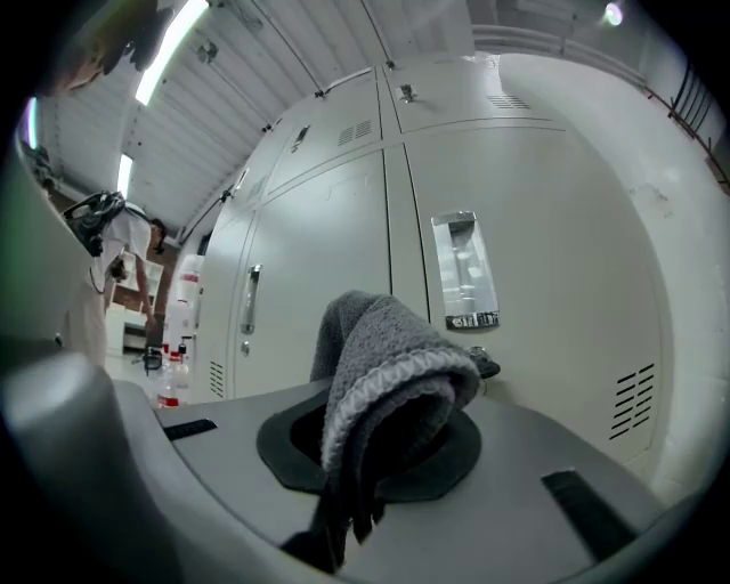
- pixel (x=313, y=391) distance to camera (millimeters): 81
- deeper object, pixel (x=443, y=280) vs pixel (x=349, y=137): pixel (x=349, y=137)
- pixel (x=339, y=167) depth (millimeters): 234
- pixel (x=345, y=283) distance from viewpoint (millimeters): 174
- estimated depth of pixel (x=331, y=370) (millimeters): 120
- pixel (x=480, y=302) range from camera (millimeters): 120
